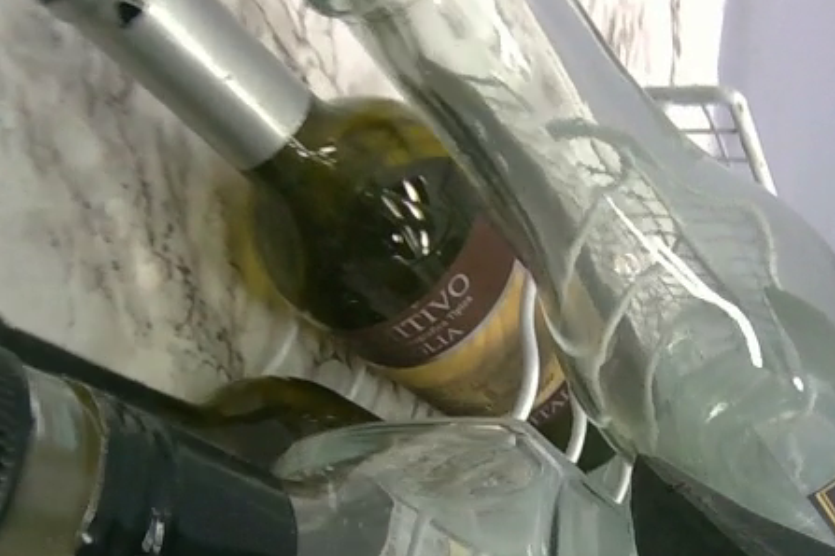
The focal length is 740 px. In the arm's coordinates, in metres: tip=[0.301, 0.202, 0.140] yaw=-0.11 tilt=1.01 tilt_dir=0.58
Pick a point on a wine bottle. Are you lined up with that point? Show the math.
Wine bottle: pixel (368, 228)
Spot straight below the gripper: (197, 401)
Offset right in the picture ~ 0.051 m
Offset up in the picture ~ 0.042 m
Picture right, in the arm's axes = (cos(yaw), sin(yaw)) = (cos(-0.11), sin(-0.11)) = (0.994, -0.110)
Picture up, in the arm's axes = (-sin(yaw), cos(yaw)) = (0.110, 0.994)
Move = offset right * picture right + offset up * picture up = 0.051 * (0.994, -0.110) + 0.042 * (0.110, 0.994) = (0.055, 0.036) m
New position = tip + move = (0.301, 0.202) + (0.055, 0.036) = (0.356, 0.238) m
Distance to move = sqrt(0.055**2 + 0.036**2) = 0.066 m
Lined up (within 0.02 m)? 0.066 >= 0.02, so no
